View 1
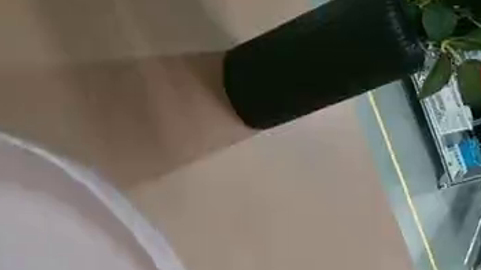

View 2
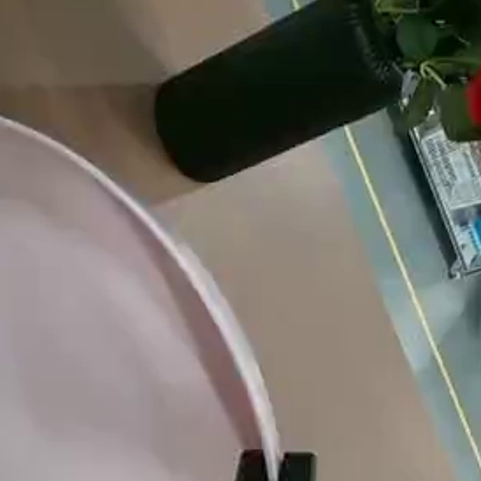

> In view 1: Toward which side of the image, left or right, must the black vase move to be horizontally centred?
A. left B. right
A. left
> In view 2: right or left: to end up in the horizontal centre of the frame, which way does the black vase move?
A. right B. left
B. left
